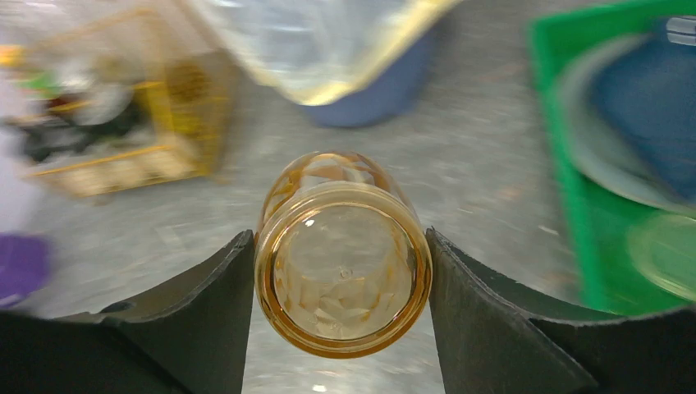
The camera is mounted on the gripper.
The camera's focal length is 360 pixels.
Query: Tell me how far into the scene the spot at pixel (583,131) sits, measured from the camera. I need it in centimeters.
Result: The spot at pixel (583,131) sits about 37.3 cm away.
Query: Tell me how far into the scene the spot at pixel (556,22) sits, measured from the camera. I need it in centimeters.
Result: The spot at pixel (556,22) sits about 39.7 cm away.
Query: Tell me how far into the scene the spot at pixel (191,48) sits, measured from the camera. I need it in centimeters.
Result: The spot at pixel (191,48) sits about 67.0 cm away.
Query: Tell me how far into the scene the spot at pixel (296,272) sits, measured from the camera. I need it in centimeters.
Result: The spot at pixel (296,272) sits about 12.7 cm away.
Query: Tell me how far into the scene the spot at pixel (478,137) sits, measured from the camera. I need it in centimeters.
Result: The spot at pixel (478,137) sits about 43.5 cm away.
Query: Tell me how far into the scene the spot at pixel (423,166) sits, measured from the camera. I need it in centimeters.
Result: The spot at pixel (423,166) sits about 44.2 cm away.
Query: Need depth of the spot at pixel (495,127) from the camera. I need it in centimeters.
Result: Its depth is about 43.3 cm.
